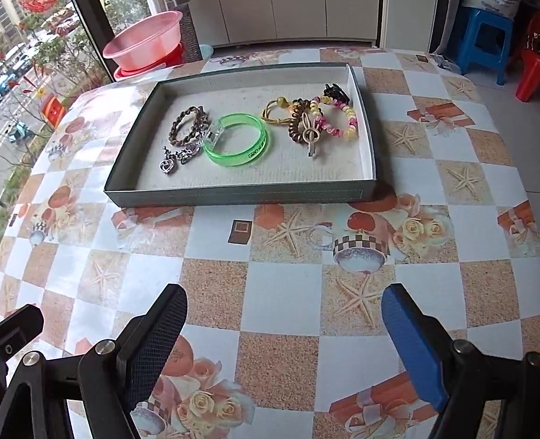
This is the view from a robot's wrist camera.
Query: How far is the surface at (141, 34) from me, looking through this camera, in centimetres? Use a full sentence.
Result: The estimated depth of the surface at (141, 34) from the camera is 109.4 centimetres.
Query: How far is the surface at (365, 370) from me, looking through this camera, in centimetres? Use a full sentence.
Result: The estimated depth of the surface at (365, 370) from the camera is 19.6 centimetres.
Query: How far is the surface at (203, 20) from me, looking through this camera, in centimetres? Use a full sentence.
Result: The estimated depth of the surface at (203, 20) from the camera is 134.0 centimetres.
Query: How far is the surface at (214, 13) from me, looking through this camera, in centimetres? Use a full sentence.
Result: The estimated depth of the surface at (214, 13) from the camera is 129.9 centimetres.
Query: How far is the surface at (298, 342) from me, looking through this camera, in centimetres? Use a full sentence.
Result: The estimated depth of the surface at (298, 342) from the camera is 21.7 centimetres.
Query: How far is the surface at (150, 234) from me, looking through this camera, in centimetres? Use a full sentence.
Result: The estimated depth of the surface at (150, 234) from the camera is 29.1 centimetres.
